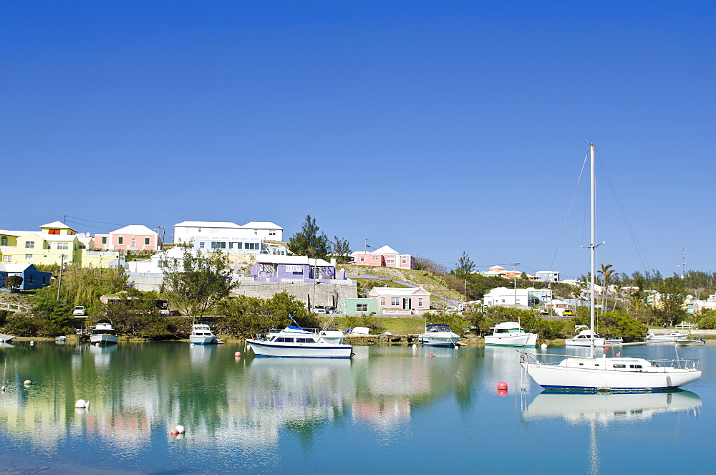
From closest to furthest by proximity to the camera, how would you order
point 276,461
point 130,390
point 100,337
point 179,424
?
1. point 276,461
2. point 179,424
3. point 130,390
4. point 100,337

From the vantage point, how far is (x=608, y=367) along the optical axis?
33.9 m

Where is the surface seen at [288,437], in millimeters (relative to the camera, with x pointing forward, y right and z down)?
(24531, -2763, 7988)

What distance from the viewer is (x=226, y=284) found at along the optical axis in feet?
224

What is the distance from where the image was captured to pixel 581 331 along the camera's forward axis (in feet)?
229

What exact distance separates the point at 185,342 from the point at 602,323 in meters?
47.5

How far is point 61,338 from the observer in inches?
2292

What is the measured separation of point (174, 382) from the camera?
35969mm

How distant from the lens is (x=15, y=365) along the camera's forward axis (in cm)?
4203

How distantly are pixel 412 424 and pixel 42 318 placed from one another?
155 feet

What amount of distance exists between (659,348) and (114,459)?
60.2m

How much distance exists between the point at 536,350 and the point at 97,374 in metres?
40.0

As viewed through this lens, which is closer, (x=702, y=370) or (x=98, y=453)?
(x=98, y=453)

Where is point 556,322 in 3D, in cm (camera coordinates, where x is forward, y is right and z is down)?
(7206, 2334, 992)

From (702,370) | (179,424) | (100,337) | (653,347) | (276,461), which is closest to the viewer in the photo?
(276,461)

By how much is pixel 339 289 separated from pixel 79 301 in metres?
30.6

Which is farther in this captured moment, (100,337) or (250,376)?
(100,337)

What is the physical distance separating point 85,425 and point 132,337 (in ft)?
126

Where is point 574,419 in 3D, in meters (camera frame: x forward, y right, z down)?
(28.62, 10.11, 8.49)

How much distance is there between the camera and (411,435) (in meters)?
25.1

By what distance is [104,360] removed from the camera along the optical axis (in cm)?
4606

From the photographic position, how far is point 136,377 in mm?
37812
